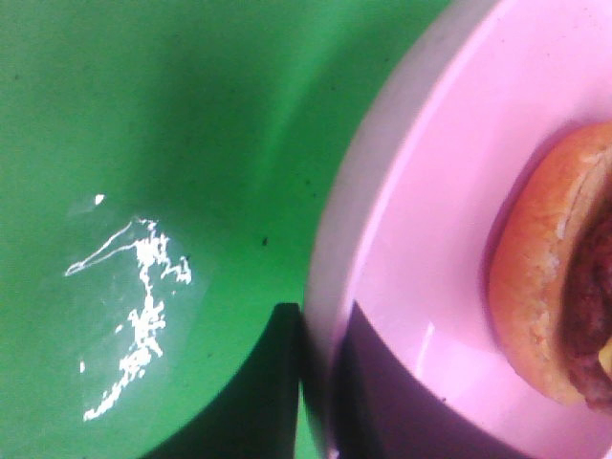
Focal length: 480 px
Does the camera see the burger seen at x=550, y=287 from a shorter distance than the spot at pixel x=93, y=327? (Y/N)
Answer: Y
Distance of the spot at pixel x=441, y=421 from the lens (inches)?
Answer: I'd estimate 2.8 in.
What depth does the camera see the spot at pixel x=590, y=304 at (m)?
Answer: 0.150 m or so.
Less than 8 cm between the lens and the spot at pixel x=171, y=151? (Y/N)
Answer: N
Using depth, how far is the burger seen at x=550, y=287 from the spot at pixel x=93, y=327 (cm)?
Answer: They're about 15.9 cm apart.
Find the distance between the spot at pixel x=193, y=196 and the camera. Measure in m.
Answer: 0.180 m from the camera.
